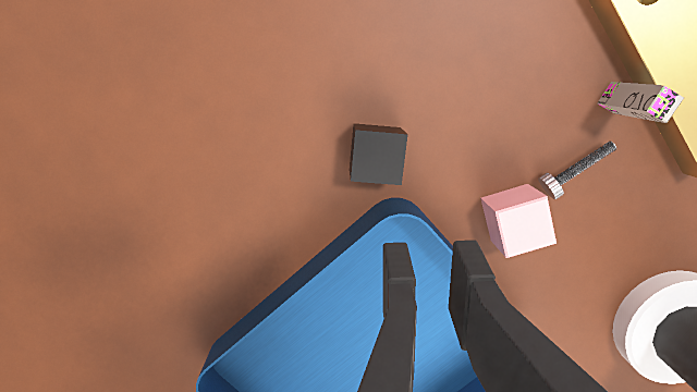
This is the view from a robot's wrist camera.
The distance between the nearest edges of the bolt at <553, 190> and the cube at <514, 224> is 0.3 inches.
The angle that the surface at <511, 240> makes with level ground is 1 degree.
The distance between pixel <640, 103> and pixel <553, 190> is 2.9 inches.
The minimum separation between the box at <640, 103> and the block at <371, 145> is 5.4 inches.
